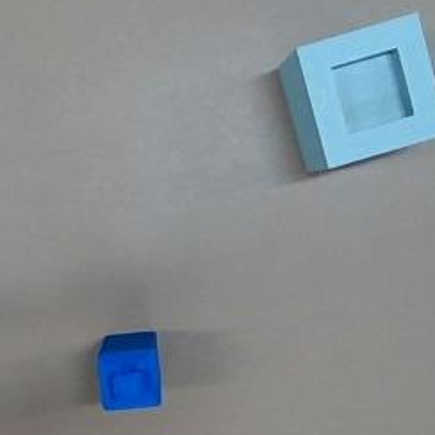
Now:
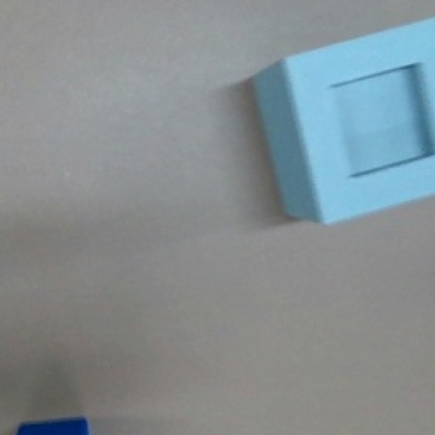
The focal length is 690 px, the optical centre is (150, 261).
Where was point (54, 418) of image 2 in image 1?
[132, 330]
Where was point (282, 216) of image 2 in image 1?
[305, 172]
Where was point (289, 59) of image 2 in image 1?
[300, 49]
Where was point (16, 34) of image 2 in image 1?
[104, 42]
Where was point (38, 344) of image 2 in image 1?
[119, 273]
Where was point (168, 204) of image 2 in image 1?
[217, 164]
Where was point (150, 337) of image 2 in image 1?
[204, 267]
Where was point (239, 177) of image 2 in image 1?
[271, 143]
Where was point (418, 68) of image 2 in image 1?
[396, 52]
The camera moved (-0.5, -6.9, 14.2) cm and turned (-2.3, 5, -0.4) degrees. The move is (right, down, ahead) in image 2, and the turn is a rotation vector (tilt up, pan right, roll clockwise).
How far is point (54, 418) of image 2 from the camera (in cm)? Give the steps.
Same point in image 1: (132, 330)
Lens distortion: small
With the camera's turn undone = (132, 330) rotated by (2.3, -5, 0.4) degrees = (71, 302)
Parallax in y = 302 - 418 = -116 px
Pixels from centre = 302 - 261 = 41 px
Depth = (focal length · move down - pixels from centre · move ahead) / parallax = (690 · (-6.9) - 41 · 14.2) / (-116) = (-4761 - 582.2) / (-116) = -5343.2 / (-116) = 46.1 cm
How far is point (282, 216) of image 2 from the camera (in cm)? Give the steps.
Same point in image 1: (305, 172)
Lens distortion: small
With the camera's turn undone = (305, 172) rotated by (2.3, -5, 0.4) degrees = (244, 146)
Parallax in y = 146 - 216 = -70 px
Pixels from centre = 146 - 261 = -115 px
Depth = (focal length · move down - pixels from centre · move ahead) / parallax = (690 · (-6.9) - (-115) · 14.2) / (-70) = (-4761 - (-1633)) / (-70) = -3128 / (-70) = 44.7 cm
